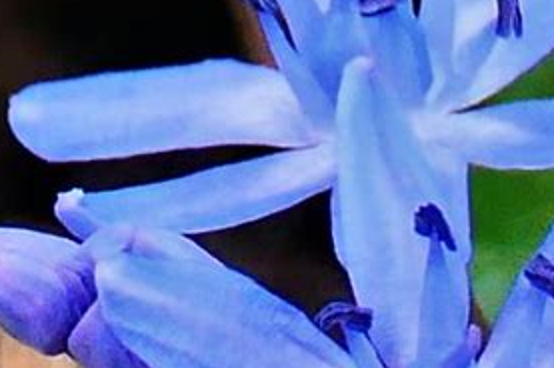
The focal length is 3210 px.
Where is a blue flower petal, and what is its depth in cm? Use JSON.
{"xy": [391, 211], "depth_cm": 12.2}
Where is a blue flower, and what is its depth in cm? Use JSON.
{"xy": [365, 61], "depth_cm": 12.4}
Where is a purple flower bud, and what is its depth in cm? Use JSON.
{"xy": [25, 283], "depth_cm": 12.2}
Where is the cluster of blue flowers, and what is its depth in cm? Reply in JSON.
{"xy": [405, 273], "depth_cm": 12.2}
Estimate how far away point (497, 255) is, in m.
0.166
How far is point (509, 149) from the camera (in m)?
0.131
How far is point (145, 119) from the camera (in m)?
0.133
